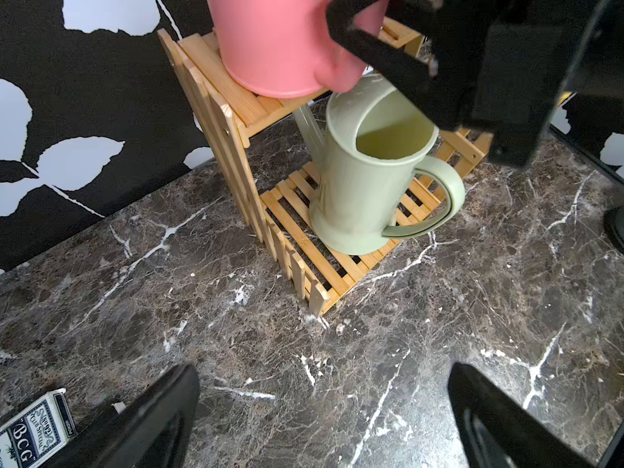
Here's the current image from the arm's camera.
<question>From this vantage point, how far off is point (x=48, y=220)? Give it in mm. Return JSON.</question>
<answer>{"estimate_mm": 418}</answer>
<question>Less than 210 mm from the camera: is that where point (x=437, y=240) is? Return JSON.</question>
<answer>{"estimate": false}</answer>
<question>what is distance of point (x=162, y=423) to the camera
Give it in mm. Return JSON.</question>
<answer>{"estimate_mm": 74}</answer>
